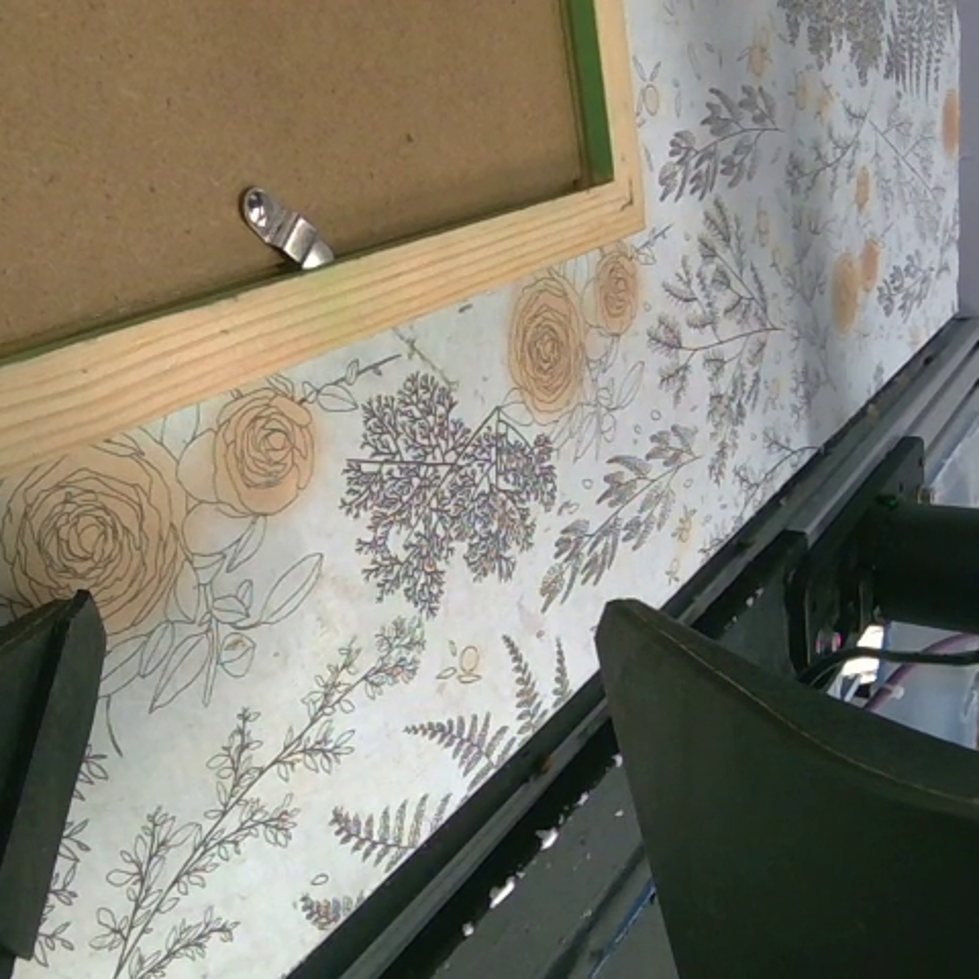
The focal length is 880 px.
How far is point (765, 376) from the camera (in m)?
0.362
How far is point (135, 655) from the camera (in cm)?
16.1
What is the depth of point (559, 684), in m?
0.267
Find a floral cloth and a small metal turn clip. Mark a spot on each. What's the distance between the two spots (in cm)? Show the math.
Floral cloth: at (353, 541), depth ≈ 19.9 cm
Small metal turn clip: at (288, 233), depth ≈ 17.1 cm
Gap in the image plane ≈ 6.3 cm
Depth gap = 19.9 - 17.1 = 2.8 cm
Total distance = √(gap in the image plane² + depth gap²) = √(6.3² + 2.8²) = 6.9 cm
